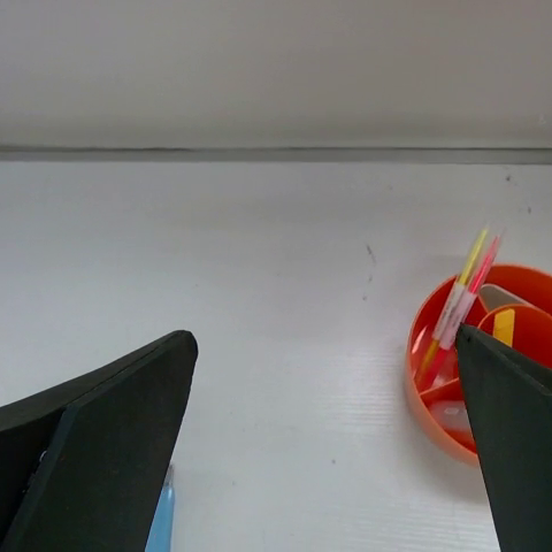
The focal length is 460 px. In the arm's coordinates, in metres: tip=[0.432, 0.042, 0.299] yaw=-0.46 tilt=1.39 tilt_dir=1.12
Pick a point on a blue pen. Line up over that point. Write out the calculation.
Blue pen: pixel (162, 529)
Going straight down, the gripper lands at: (358, 459)
Offset right in the picture ≈ -0.160 m
Offset up in the picture ≈ -0.053 m
Picture right, in the arm's axes = (cos(yaw), sin(yaw)) = (cos(-0.46), sin(-0.46)) = (0.896, -0.444)
Picture up, in the arm's axes = (-sin(yaw), cos(yaw)) = (0.444, 0.896)
Move = offset right · picture right + offset up · picture up = -0.160 · (0.896, -0.444) + (-0.053) · (0.444, 0.896) = (-0.167, 0.024) m
Goal = tip + move = (0.432, 0.042) + (-0.167, 0.024) = (0.265, 0.066) m
Length of the move = √((-0.167)² + 0.024²) = 0.169 m
Lined up to begin with (within 0.02 m)? 0.169 ≥ 0.02, so no
